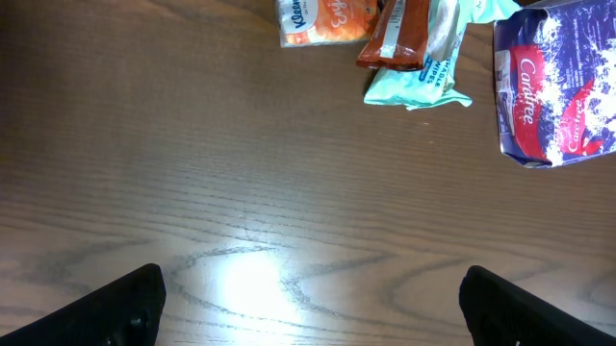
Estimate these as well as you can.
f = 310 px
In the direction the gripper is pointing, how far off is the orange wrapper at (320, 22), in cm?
17.5
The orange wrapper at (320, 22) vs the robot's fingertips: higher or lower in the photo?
Higher
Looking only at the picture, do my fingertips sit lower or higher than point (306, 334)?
Higher
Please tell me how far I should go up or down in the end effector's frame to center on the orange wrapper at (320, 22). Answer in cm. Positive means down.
-7.1
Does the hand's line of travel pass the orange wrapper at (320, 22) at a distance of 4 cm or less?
No
